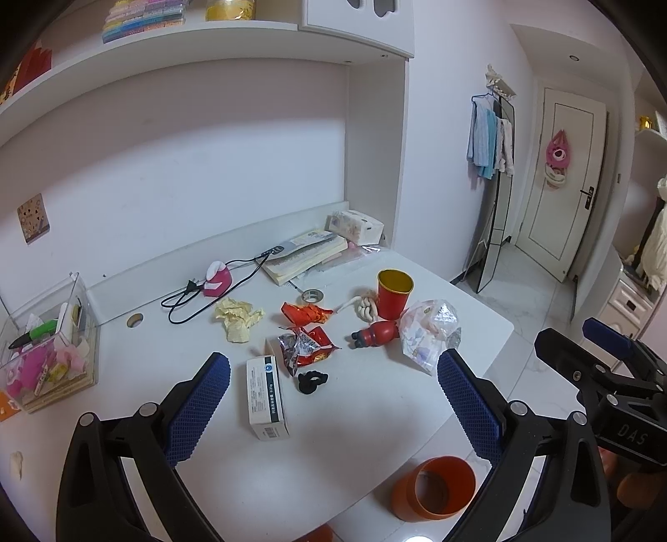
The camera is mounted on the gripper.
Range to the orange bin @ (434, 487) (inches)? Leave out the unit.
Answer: 27.5
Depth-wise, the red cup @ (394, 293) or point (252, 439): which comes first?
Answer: point (252, 439)
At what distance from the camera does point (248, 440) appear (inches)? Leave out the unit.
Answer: 11.6
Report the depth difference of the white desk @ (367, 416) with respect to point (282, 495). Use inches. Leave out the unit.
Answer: 3.9
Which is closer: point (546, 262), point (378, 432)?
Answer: point (378, 432)
